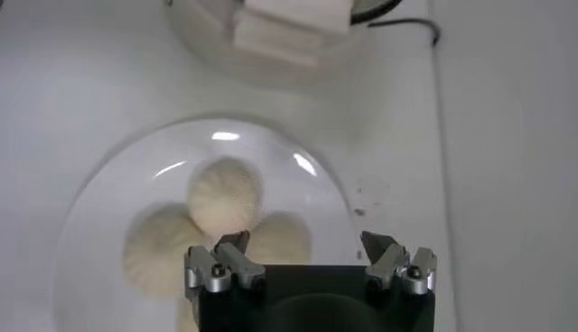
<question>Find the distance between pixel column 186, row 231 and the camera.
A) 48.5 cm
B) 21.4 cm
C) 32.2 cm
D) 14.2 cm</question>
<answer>C</answer>
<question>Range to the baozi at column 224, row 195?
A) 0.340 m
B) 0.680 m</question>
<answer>A</answer>
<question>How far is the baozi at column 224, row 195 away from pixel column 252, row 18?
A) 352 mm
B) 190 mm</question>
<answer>B</answer>
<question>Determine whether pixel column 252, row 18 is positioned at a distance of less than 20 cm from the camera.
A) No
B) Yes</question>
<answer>A</answer>
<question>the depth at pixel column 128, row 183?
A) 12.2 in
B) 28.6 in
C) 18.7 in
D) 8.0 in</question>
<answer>A</answer>
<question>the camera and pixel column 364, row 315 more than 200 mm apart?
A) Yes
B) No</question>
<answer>B</answer>
